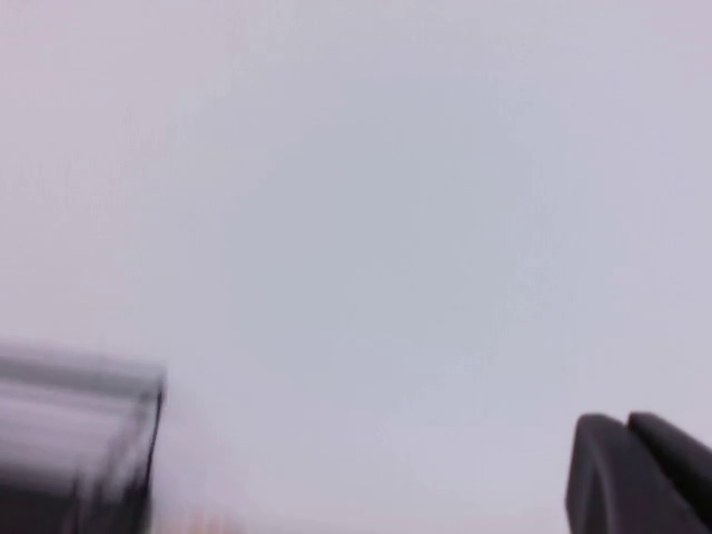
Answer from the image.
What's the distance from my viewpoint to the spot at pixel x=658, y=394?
It's roughly 608 mm from the lens.
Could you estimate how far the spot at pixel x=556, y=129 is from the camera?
I'd estimate 575 mm.
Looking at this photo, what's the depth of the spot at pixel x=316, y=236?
610 mm.
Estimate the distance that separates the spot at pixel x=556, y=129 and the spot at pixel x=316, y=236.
Best guess: 226 mm.
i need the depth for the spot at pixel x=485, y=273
Somewhere near 601 mm.
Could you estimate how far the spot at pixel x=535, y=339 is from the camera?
The camera is 609 mm from the spot at pixel x=535, y=339.
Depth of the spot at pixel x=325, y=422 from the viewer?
Somewhere near 642 mm.
